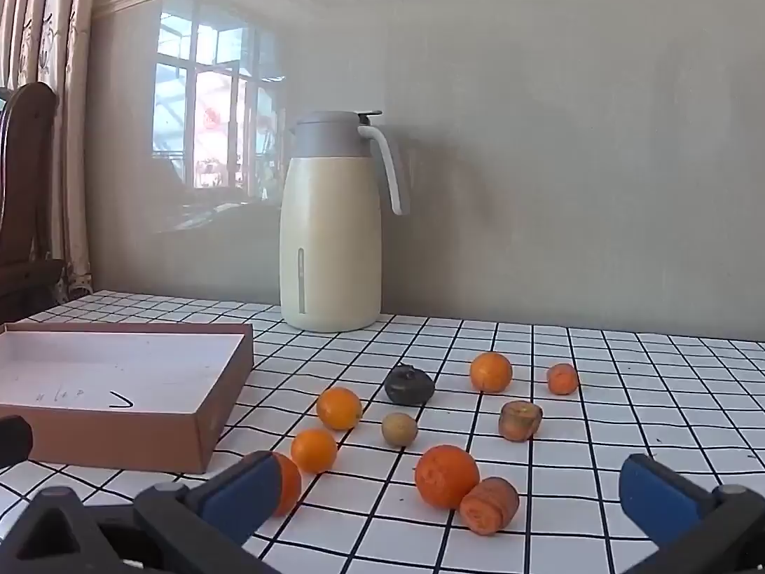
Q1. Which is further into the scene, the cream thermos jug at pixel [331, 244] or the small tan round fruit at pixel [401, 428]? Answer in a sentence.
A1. Comparing the cream thermos jug at pixel [331, 244] with the small tan round fruit at pixel [401, 428], the object at greater depth is the cream thermos jug.

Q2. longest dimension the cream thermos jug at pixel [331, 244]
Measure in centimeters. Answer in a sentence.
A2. Along its longest axis, the cream thermos jug at pixel [331, 244] measures 27.1 cm.

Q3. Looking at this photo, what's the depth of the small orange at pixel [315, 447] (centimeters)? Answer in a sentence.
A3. Relative to the camera, the small orange at pixel [315, 447] sits at a depth of 33.5 cm.

